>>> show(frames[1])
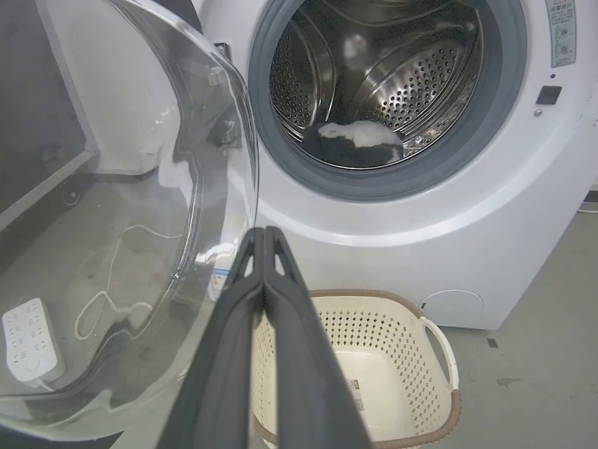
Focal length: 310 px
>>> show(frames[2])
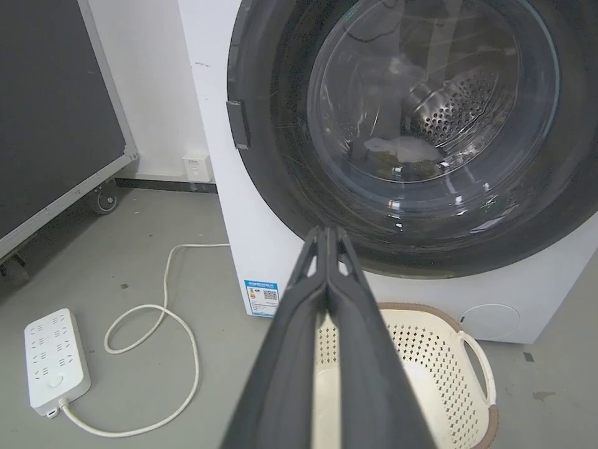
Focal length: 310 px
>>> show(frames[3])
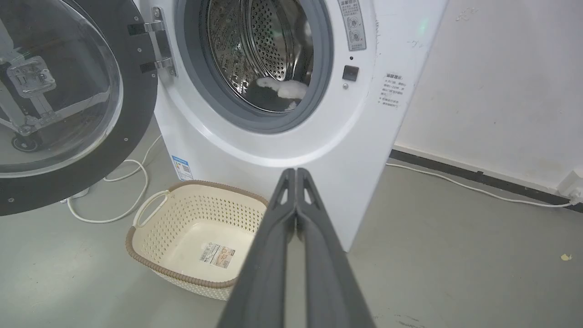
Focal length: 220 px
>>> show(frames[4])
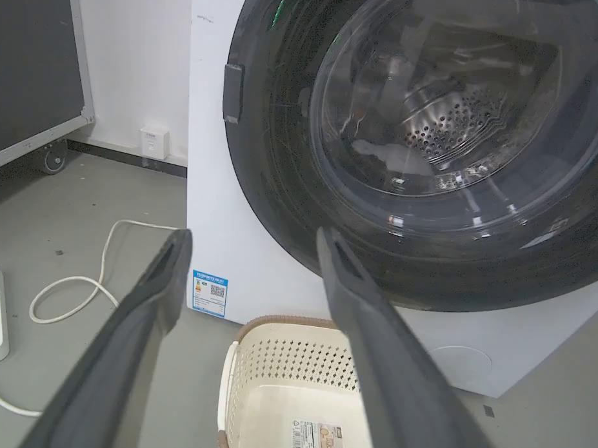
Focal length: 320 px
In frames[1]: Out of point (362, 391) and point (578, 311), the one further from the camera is point (578, 311).
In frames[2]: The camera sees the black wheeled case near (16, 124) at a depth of 0.766 m.
